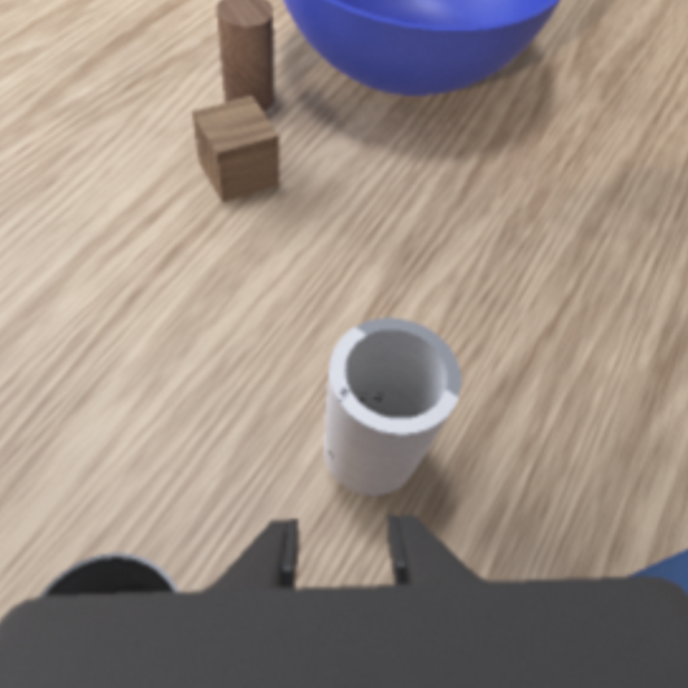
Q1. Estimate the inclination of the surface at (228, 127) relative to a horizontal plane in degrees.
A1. About 0°

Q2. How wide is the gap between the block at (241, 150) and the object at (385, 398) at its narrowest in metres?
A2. About 0.123 metres

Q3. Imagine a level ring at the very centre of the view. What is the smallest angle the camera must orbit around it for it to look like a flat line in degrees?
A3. About 57°

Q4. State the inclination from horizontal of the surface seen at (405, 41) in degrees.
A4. About 81°

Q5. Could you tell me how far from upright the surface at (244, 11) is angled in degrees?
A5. About 89°

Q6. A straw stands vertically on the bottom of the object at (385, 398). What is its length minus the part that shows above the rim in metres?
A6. About 0.057 metres

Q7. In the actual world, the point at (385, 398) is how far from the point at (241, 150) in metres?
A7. About 0.133 metres

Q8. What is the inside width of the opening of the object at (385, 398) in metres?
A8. About 0.031 metres

